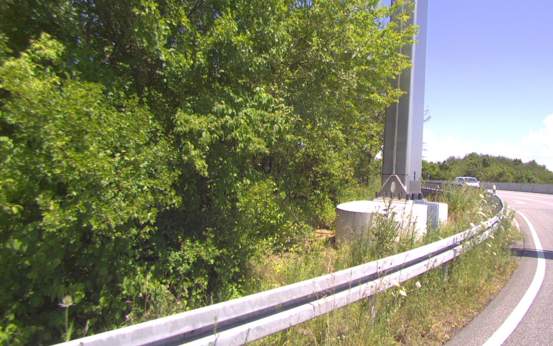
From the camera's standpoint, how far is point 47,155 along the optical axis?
307 cm

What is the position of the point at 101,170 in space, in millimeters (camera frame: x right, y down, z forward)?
(-1358, -21, 2839)

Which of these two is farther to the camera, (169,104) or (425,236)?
(425,236)

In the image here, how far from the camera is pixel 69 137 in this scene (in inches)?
113

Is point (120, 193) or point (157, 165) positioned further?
point (157, 165)

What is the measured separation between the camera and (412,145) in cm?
889

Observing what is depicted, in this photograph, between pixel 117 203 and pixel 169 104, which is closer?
pixel 117 203

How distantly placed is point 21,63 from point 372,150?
549 inches

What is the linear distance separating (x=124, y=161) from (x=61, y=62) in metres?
1.09

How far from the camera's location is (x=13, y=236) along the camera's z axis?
2818 millimetres

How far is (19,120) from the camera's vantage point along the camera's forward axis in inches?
104

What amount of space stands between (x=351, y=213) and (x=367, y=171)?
34.7 feet

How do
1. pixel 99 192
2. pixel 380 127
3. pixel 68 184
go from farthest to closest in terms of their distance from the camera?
pixel 380 127, pixel 99 192, pixel 68 184

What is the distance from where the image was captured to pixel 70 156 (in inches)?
107

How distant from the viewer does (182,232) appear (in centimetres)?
466

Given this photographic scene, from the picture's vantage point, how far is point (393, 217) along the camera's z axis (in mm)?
6108

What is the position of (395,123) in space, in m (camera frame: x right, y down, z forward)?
(3.08, -1.24, 9.03)

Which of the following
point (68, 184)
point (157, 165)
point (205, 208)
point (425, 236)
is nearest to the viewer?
point (68, 184)

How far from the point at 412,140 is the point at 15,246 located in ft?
27.1

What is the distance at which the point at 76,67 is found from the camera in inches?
140

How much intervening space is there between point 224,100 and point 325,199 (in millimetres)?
9817

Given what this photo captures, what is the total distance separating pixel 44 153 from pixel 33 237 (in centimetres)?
66

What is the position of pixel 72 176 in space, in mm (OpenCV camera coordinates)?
(-1530, 31, 2758)
